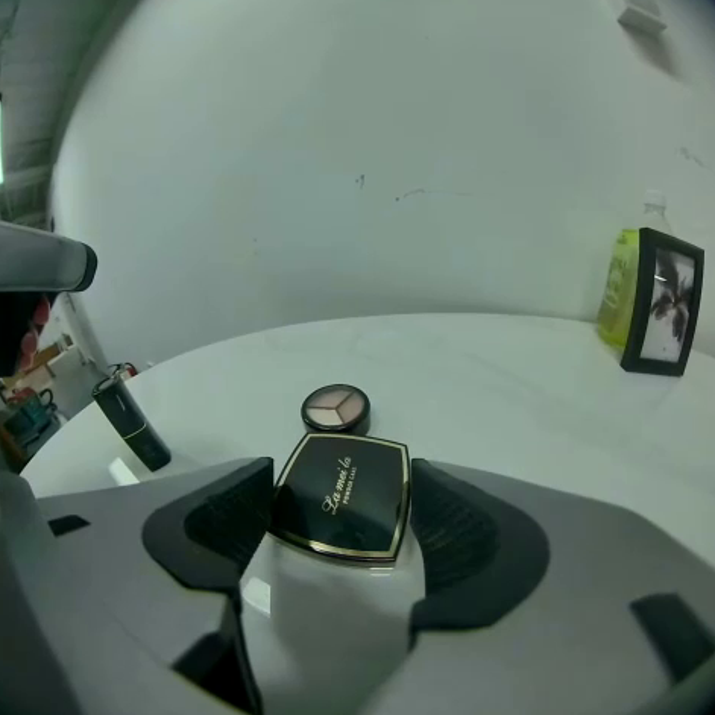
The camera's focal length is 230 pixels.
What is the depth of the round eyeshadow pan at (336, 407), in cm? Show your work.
Actual size ≈ 5.0 cm
Edge pixels: (301, 408), (369, 408)
Size in pixels = 369 - 301 = 68 px
Distance = focal length × actual size / size in pixels = 230 × 5.0 / 68 = 16.9 cm
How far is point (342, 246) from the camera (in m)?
0.388
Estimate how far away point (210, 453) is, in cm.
15.7
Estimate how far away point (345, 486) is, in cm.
10.2
